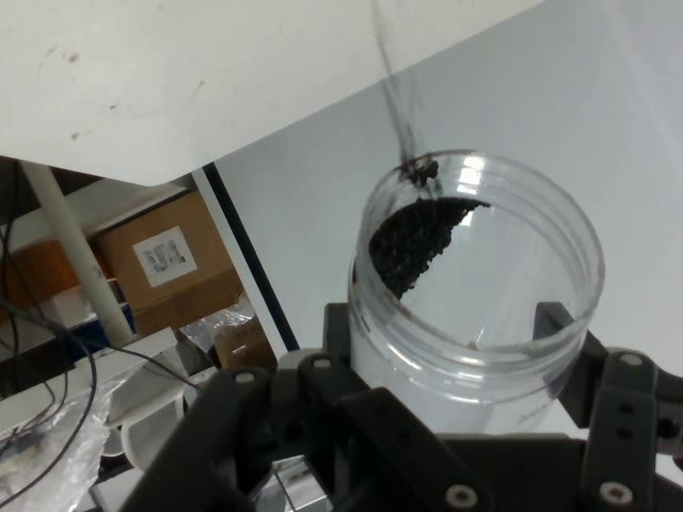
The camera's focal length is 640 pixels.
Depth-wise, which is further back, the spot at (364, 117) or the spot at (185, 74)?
My answer is the spot at (364, 117).
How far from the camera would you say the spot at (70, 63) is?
It's about 37.9 cm away.
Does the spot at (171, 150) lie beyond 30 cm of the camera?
yes
